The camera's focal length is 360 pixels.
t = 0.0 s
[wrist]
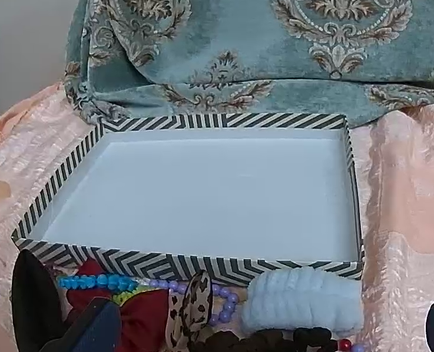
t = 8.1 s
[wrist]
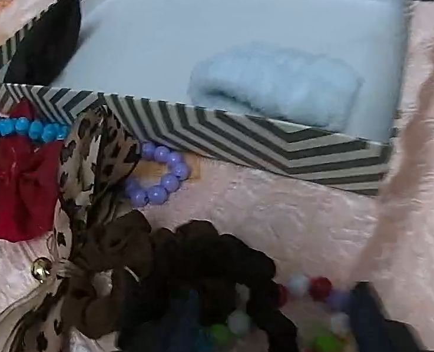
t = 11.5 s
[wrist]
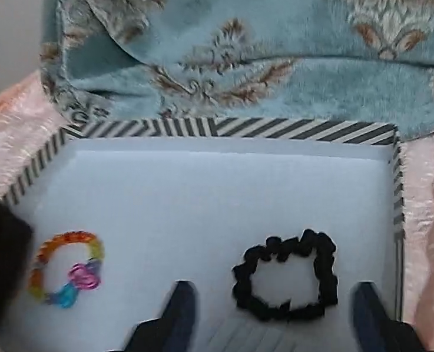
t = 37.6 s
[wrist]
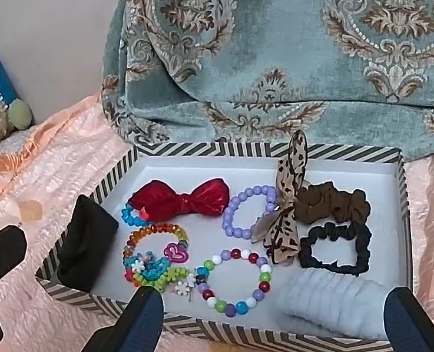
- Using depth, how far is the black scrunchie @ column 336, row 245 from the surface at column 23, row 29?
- about 31.3 inches
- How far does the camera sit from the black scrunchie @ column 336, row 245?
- about 12.2 inches
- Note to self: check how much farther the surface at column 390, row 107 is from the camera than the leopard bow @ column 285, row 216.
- about 4.0 inches
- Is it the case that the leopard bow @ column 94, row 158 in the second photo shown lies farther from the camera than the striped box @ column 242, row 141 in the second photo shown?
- nope
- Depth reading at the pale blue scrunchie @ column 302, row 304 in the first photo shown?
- about 8.8 inches
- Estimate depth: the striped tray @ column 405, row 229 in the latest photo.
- about 10.9 inches
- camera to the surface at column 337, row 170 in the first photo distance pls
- about 15.0 inches
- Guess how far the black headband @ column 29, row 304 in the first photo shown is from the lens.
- about 10.1 inches
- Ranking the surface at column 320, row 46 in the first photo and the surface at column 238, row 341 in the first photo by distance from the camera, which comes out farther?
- the surface at column 320, row 46 in the first photo
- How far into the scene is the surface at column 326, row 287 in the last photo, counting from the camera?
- about 9.4 inches
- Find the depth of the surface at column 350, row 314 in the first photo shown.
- about 8.6 inches
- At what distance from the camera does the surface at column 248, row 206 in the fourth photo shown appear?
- about 14.9 inches
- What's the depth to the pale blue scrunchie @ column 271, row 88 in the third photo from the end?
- about 6.6 inches
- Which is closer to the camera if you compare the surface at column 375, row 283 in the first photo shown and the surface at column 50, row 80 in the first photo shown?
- the surface at column 375, row 283 in the first photo shown
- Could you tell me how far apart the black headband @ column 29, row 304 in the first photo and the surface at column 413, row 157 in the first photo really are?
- about 16.4 inches
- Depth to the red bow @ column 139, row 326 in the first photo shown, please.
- about 9.7 inches
